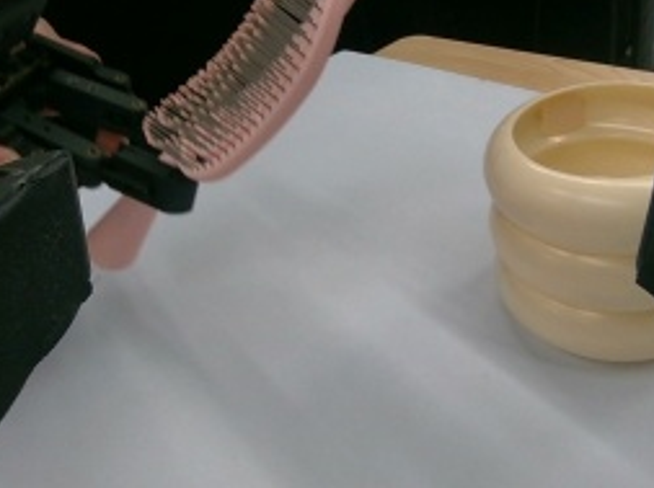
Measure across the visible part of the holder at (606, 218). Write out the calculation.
Actual size: about 12.7 cm
Edge pixels: (558, 346), (642, 83)
Size in pixels = sqrt((642 - 558)^2 + (346 - 83)^2) = 276 px
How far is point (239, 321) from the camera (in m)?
0.331
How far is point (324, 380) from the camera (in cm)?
28.3
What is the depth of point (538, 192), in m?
0.222
